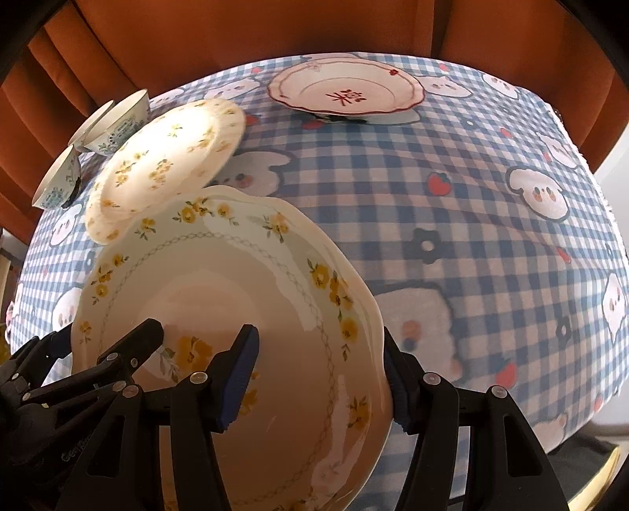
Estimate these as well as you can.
Operator: If you stretched a string from the spot at (457, 247) straight to the round table seen at (471, 235), how long would it be?
Robot: 0.020 m.
Operator: From the camera, how far is the red-rimmed plate seen at (346, 90)?
(1) 0.236 m
(2) 0.387 m
Robot: 1
Operator: which one is more distant the round table seen at (471, 235) or the flat cream plate seen at (165, 165)
(1) the flat cream plate
(2) the round table
Robot: 1
Operator: How far is the scalloped cream deep plate seen at (235, 275) away from the flat cream plate seen at (165, 165)?
(1) 0.187 m
(2) 0.118 m
(3) 0.295 m
Robot: 1
Operator: What's the range from the camera to the scalloped cream deep plate seen at (235, 275)?
(1) 0.132 m
(2) 0.265 m
Robot: 1
Operator: How far is it from the red-rimmed plate seen at (346, 90) over to the spot at (298, 170)?
(1) 0.081 m
(2) 0.277 m
(3) 0.513 m
(4) 0.150 m
Robot: 4
Operator: The spot at (283, 408) is how far from the camera?
(1) 0.108 m
(2) 0.214 m
Robot: 1
Operator: Work out how far the spot at (298, 170) is from the camera's viewpoint.
(1) 0.360 m
(2) 0.196 m
(3) 0.661 m
Robot: 2
